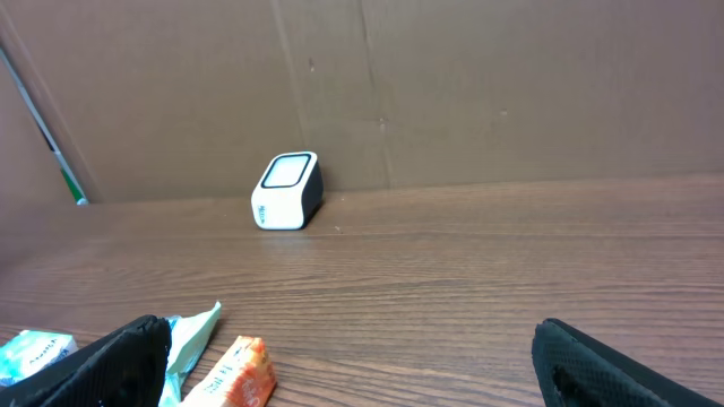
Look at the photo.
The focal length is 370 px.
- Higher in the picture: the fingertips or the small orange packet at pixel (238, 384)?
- The fingertips
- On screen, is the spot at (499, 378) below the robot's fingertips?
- Yes
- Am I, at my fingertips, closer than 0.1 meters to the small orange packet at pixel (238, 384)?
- No
